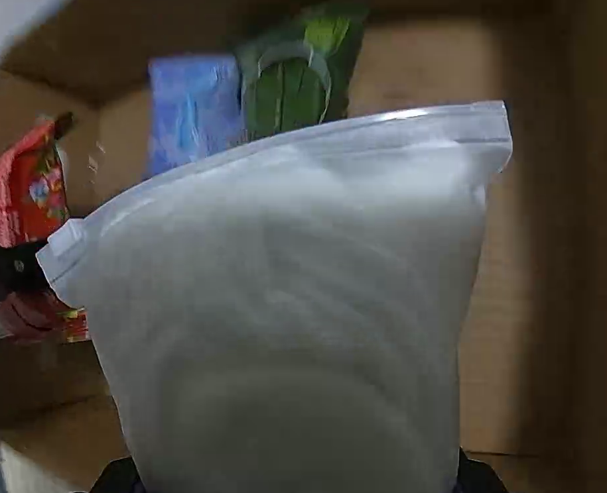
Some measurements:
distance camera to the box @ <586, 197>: 16.5 centimeters
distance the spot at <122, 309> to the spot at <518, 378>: 18.3 centimeters
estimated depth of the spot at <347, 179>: 7.1 centimeters
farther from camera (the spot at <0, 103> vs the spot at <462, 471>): The spot at <0, 103>
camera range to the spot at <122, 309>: 7.5 centimeters
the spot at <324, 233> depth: 7.1 centimeters
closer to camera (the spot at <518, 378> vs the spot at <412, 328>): The spot at <412, 328>
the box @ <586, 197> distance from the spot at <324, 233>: 16.7 centimeters
